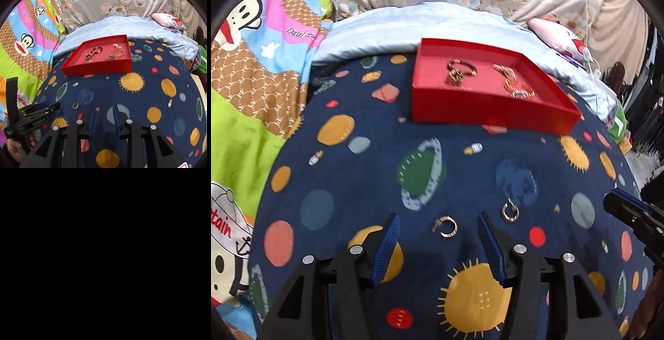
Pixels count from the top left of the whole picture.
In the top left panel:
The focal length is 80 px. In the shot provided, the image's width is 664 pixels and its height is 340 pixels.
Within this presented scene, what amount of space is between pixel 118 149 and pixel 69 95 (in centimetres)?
20.0

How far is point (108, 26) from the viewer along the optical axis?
614mm

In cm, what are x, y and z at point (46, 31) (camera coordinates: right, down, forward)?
(-58.5, -56.9, 50.2)

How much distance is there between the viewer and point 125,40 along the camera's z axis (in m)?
0.35

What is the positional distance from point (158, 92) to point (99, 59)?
248 mm

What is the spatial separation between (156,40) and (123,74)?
34.4 cm

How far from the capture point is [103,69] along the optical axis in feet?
0.75

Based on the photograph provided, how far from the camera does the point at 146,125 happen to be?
0.434 ft

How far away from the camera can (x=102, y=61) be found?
0.21 m

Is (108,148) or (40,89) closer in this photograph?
(108,148)

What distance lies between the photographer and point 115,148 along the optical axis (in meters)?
0.12

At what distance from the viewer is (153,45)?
0.30 metres

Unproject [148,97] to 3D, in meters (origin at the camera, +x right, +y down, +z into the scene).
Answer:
(0.106, 0.025, 0.166)

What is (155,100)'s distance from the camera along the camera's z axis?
157 millimetres

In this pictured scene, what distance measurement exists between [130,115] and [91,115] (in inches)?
3.79

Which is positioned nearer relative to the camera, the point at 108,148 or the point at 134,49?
the point at 108,148

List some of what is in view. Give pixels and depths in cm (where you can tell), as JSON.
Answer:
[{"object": "red tray", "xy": [95, 69], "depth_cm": 23.7}, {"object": "light blue quilt", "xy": [129, 27], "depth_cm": 48.9}, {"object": "gold bangle", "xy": [117, 53]}, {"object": "dark bead bracelet", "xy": [97, 49]}, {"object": "bright cartoon-monkey sheet", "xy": [26, 42]}, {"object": "pink plush", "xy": [166, 19]}]

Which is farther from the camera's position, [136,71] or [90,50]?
[90,50]
